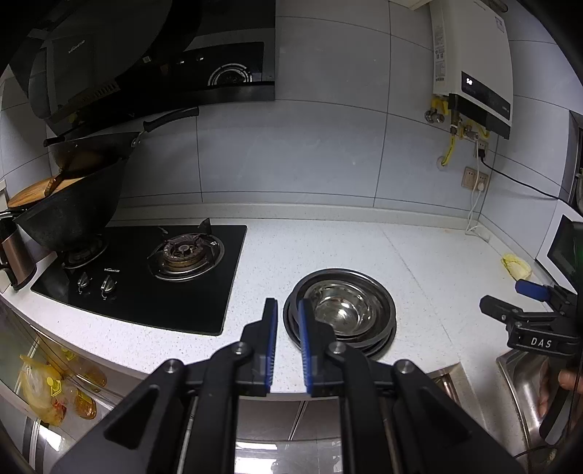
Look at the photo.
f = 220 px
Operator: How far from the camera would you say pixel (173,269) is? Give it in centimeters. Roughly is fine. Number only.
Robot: 48
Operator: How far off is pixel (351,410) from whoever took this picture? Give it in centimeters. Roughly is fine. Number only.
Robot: 5
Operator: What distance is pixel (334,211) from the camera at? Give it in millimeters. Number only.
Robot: 732
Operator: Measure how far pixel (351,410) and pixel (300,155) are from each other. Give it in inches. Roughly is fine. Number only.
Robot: 27
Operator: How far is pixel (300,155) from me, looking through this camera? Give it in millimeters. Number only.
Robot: 643
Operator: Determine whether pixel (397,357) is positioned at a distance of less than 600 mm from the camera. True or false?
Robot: true
